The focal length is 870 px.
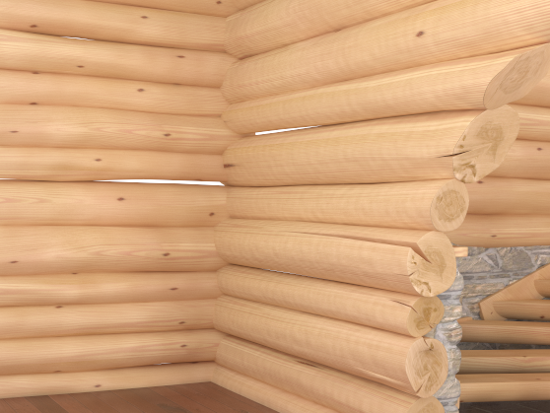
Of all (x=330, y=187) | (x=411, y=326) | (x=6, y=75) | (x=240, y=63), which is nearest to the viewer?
(x=411, y=326)

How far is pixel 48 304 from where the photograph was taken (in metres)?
7.96

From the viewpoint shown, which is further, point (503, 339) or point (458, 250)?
point (503, 339)

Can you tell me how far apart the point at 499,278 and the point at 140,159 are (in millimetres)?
3566

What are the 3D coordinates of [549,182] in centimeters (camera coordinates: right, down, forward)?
(259, -22, 836)

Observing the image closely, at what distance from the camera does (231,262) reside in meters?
8.59

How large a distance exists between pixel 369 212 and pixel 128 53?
294cm

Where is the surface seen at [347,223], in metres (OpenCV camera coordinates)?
(0.57, 0.14, 6.98)

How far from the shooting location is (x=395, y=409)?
614 centimetres

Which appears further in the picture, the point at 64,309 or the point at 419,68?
the point at 64,309

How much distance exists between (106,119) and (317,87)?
2084mm

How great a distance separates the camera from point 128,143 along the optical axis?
8239 millimetres

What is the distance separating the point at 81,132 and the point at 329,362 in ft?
10.2

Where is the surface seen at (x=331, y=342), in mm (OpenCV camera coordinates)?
(442, 1063, 6805)

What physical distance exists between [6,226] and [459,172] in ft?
13.6

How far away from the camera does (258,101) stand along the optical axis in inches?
321

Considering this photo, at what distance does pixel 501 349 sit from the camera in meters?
8.20

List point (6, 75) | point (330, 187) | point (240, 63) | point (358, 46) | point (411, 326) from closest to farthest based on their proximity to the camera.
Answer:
1. point (411, 326)
2. point (358, 46)
3. point (330, 187)
4. point (6, 75)
5. point (240, 63)

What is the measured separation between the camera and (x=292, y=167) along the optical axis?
297 inches

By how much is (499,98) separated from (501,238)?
2.78 metres

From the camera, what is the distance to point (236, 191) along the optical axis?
8.65 meters

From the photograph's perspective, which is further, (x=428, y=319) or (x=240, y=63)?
(x=240, y=63)

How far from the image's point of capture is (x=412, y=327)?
6033 millimetres
